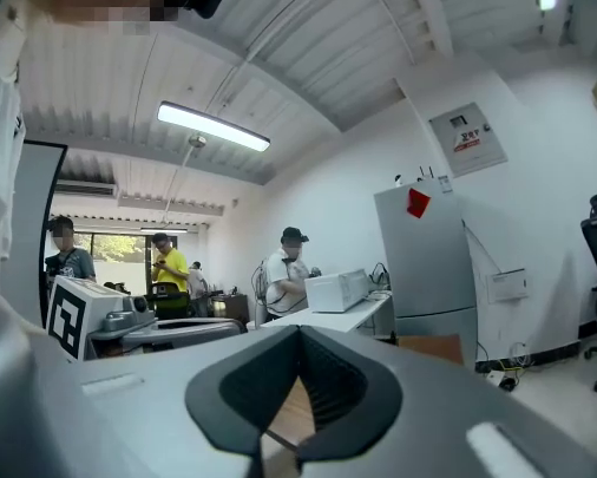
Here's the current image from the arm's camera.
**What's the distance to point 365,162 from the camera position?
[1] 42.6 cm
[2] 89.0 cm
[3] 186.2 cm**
[3] 186.2 cm

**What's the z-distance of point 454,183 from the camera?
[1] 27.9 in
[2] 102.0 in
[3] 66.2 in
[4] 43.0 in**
[4] 43.0 in

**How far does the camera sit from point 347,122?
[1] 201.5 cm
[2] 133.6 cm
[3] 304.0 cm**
[1] 201.5 cm

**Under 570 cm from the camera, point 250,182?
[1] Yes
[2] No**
[1] Yes

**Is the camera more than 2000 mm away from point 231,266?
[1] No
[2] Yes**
[2] Yes

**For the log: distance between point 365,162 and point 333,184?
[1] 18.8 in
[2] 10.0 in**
[1] 18.8 in

